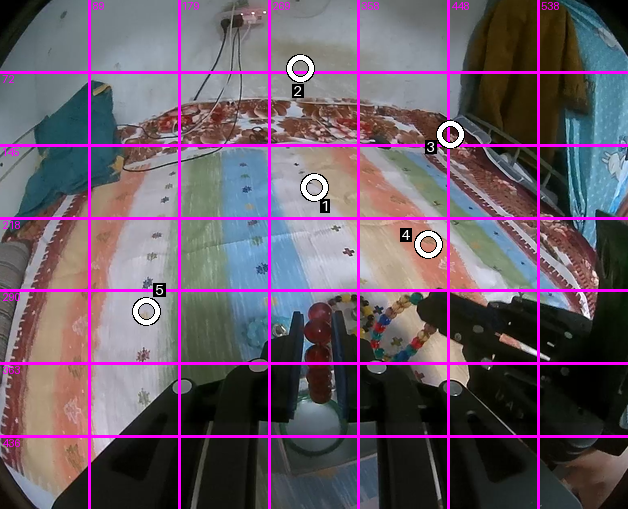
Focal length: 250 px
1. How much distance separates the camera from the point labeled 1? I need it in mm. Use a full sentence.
Along the camera's viewing axis, the point labeled 1 is 549 millimeters out.
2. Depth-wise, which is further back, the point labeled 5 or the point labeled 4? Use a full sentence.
For the point labeled 5 versus the point labeled 4, the deeper object is the point labeled 4.
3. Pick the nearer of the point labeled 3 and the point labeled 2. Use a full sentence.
Weighing the point labeled 3 against the point labeled 2 for camera distance, the nearer is the point labeled 2.
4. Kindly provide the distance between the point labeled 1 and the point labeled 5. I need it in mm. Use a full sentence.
The distance separating the point labeled 1 and the point labeled 5 is roughly 424 millimeters.
